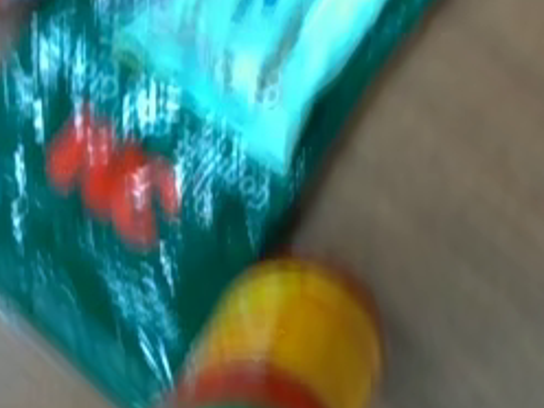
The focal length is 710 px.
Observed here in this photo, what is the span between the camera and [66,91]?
288mm

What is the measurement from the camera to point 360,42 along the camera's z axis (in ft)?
0.859

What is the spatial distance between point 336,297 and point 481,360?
0.277 feet

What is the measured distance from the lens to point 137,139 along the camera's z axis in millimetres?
283

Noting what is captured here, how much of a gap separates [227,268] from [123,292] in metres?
0.044

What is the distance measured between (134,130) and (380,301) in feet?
0.391

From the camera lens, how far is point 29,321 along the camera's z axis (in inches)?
11.84

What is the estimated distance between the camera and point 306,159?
0.271 metres

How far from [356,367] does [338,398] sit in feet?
0.096

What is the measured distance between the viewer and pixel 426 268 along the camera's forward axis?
0.283 m

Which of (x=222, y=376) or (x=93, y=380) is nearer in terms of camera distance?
(x=222, y=376)

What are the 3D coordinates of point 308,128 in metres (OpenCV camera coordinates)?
(0.014, -0.029, 0.268)

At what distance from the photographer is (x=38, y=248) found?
0.969 ft

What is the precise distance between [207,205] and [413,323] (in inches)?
3.71

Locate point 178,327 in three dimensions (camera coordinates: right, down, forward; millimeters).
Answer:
(-36, 48, 286)

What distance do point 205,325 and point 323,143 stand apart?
3.33 inches

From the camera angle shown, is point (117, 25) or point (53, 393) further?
point (53, 393)

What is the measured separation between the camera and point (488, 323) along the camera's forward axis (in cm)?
28.1

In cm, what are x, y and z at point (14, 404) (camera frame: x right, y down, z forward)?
(-11.2, 8.7, 32.0)

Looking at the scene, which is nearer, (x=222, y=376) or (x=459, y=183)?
(x=222, y=376)

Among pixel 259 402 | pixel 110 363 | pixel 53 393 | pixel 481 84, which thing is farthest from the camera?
pixel 53 393

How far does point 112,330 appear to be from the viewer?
0.959 feet

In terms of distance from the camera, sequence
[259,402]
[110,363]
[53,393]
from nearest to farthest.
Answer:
[259,402] → [110,363] → [53,393]
